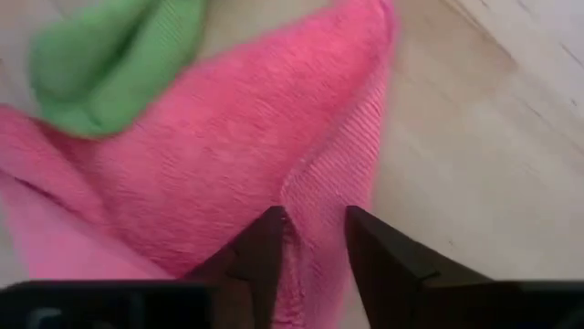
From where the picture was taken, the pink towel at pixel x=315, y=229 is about 11cm away.
